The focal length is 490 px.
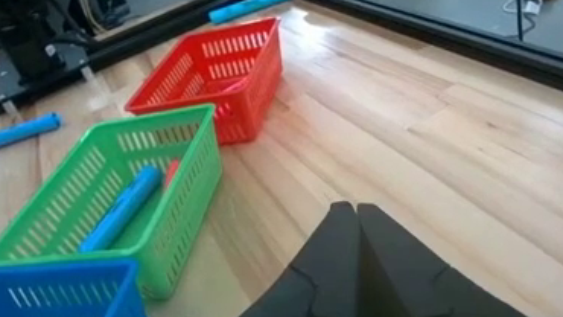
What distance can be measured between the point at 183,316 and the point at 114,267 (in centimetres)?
5.9

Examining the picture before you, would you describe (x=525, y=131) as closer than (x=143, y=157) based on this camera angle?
Yes

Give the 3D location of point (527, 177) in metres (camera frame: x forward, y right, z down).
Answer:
(0.305, 0.156, 0.012)

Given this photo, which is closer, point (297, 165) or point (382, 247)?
point (382, 247)

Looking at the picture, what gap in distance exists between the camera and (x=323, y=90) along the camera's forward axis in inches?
18.53

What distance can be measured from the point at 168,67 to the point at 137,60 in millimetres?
224

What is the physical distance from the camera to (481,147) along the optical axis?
0.34m

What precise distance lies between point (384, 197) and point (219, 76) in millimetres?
277

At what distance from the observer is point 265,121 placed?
0.45 meters

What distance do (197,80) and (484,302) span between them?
50.0 cm

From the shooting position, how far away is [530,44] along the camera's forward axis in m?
0.41

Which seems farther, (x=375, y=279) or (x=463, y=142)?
(x=463, y=142)

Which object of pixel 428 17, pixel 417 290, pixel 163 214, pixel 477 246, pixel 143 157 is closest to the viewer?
pixel 417 290

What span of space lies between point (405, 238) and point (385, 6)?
529mm

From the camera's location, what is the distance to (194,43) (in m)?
0.53

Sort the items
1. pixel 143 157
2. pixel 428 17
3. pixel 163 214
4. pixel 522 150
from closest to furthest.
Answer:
pixel 163 214 → pixel 522 150 → pixel 143 157 → pixel 428 17

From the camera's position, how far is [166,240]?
0.31 metres

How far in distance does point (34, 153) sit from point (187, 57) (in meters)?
0.20

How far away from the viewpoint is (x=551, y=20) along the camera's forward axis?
2.20m

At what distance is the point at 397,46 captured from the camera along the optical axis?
50.2 centimetres

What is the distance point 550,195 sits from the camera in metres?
0.29

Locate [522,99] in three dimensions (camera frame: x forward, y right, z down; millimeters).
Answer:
(369, 187, -45)

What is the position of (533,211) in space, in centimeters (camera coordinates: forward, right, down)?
(28.3, 14.9, 3.1)
